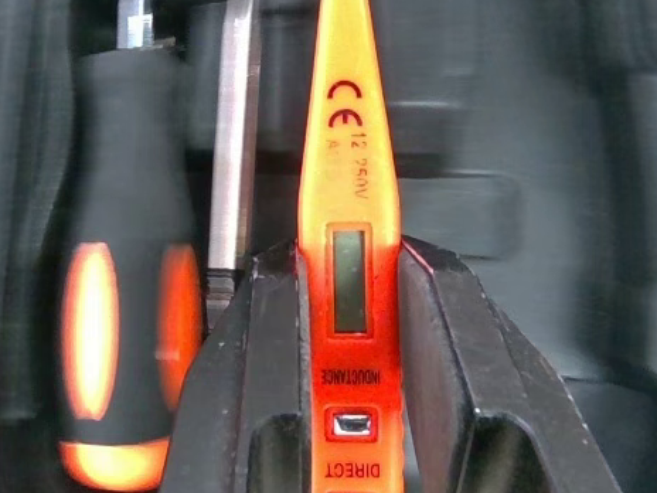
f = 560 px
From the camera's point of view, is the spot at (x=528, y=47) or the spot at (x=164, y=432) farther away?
the spot at (x=528, y=47)

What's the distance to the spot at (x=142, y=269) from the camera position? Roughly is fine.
97 mm

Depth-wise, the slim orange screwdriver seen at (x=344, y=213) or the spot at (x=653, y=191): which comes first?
the slim orange screwdriver seen at (x=344, y=213)

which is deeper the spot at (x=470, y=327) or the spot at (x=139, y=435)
the spot at (x=139, y=435)

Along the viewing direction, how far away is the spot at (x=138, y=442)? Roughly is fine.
94 mm

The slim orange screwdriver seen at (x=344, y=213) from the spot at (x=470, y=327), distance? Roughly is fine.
32 mm

